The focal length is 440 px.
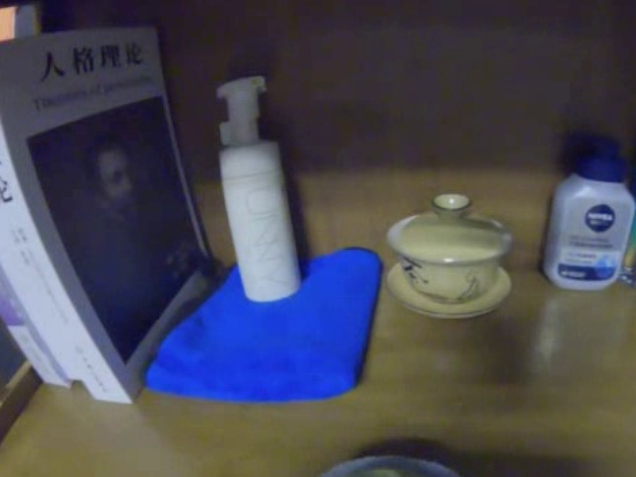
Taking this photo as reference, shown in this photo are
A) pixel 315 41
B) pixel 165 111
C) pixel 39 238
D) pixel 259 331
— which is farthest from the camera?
pixel 165 111

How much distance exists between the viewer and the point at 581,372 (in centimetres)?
20.4

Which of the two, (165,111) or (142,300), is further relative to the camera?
(165,111)

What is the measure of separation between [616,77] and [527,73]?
70mm

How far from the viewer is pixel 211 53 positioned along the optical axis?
0.303 metres

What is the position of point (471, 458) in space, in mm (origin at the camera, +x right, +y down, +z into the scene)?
(69, 113, 165)

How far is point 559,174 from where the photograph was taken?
288 millimetres

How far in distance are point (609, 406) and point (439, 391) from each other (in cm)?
9.7

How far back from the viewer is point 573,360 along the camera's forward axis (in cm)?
21.5

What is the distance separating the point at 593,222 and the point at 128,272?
0.320m

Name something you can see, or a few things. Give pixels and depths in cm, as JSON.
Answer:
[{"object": "countertop stand leaning books", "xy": [78, 208], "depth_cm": 23.3}, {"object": "white pump bottle", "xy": [257, 203], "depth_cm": 30.6}, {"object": "wooden countertop", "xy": [619, 452], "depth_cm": 14.6}, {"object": "blue cloth", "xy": [273, 337], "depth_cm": 24.8}, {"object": "saucer", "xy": [411, 292], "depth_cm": 28.2}]

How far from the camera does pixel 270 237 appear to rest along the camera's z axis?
1.024ft

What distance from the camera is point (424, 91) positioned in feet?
0.945

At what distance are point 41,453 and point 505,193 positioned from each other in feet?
1.264

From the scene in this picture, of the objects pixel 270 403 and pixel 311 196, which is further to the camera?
pixel 311 196

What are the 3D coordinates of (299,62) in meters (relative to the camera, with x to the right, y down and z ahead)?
(-0.019, -0.151, 0.297)

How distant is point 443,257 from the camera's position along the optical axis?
252 mm

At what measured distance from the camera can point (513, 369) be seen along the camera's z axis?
0.217 m
